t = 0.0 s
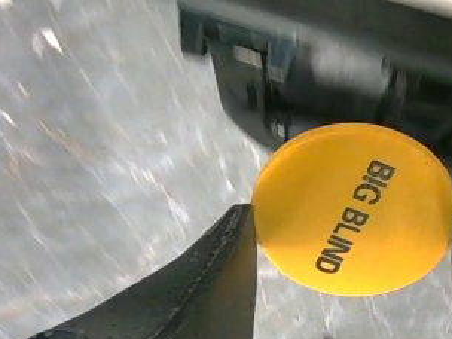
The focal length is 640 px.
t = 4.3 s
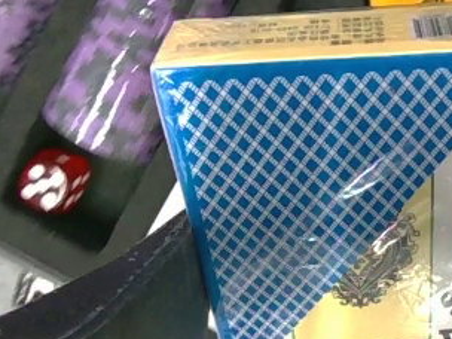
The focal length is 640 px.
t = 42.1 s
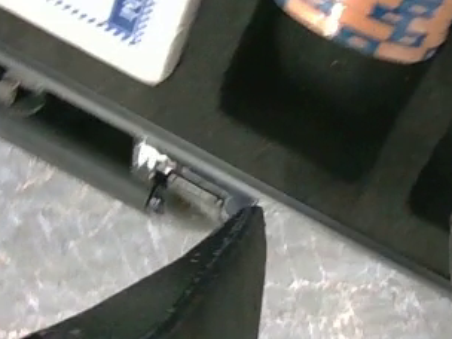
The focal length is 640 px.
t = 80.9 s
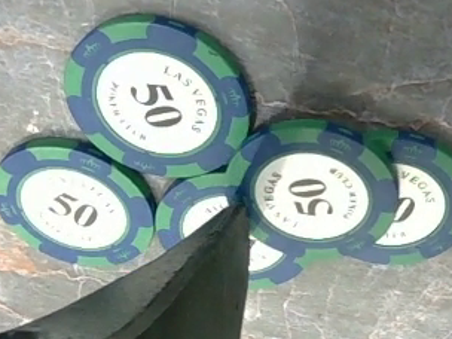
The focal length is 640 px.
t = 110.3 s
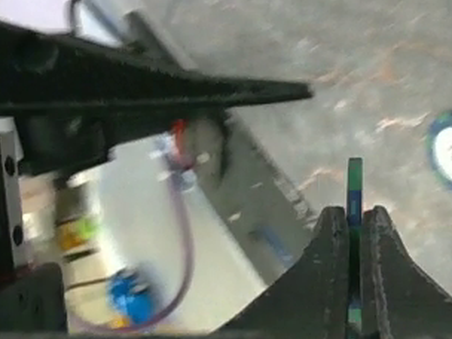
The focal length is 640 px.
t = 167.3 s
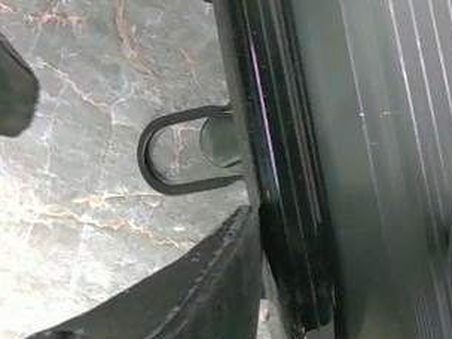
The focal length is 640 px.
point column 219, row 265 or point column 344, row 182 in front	point column 219, row 265
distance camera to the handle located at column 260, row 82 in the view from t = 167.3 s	15.0 centimetres
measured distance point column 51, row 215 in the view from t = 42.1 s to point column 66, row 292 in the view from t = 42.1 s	3.9 centimetres
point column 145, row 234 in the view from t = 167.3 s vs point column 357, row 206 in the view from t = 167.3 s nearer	point column 357, row 206 in the view from t = 167.3 s
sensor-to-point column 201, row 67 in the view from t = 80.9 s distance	13.5 centimetres
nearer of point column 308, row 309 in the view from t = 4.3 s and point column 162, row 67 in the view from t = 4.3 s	point column 162, row 67 in the view from t = 4.3 s
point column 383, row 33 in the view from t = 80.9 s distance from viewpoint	12.5 centimetres
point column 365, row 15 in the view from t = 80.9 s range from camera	12.3 centimetres
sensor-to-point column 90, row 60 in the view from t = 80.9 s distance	14.1 centimetres
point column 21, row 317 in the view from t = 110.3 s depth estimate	18.5 centimetres
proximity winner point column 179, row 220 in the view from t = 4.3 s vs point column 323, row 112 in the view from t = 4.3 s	point column 323, row 112 in the view from t = 4.3 s
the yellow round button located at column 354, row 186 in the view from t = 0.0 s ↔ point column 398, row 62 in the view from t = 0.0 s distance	5.1 centimetres
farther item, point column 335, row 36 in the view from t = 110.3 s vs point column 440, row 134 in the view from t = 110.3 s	point column 335, row 36 in the view from t = 110.3 s
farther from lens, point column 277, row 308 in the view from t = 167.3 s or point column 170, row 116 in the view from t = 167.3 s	point column 170, row 116 in the view from t = 167.3 s
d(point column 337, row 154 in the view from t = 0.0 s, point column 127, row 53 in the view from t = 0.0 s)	14.5 centimetres
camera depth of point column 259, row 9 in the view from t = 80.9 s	12.8 centimetres
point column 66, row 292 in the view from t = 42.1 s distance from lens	29.3 centimetres
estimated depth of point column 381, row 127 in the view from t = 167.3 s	14.6 centimetres
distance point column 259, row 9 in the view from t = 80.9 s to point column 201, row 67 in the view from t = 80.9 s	1.7 centimetres
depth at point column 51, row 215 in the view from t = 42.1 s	27.5 centimetres
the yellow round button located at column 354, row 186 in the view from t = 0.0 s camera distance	13.9 centimetres
